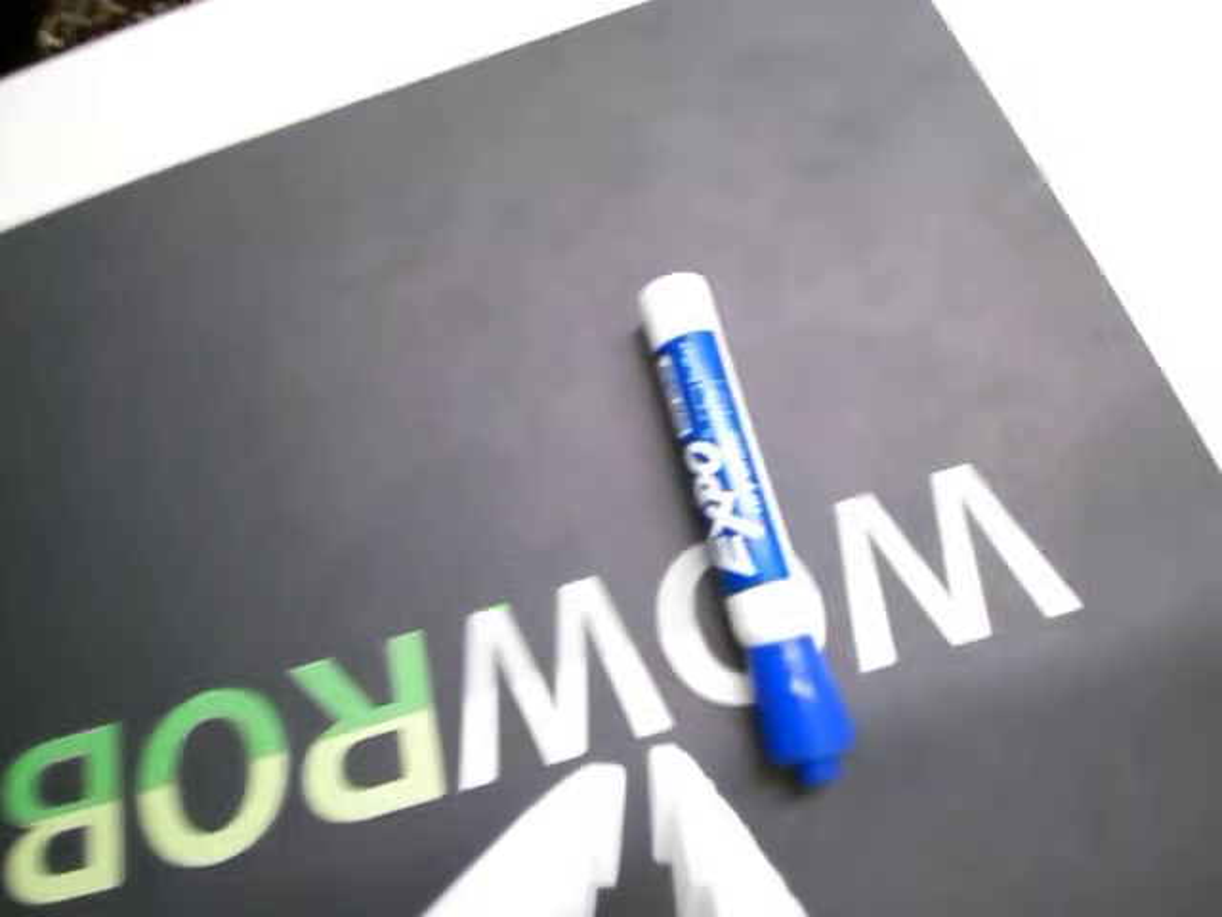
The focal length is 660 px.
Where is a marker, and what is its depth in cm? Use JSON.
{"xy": [799, 707], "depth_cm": 13.1}
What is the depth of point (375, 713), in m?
0.16
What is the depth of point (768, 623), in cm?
13.6
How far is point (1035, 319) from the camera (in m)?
0.16
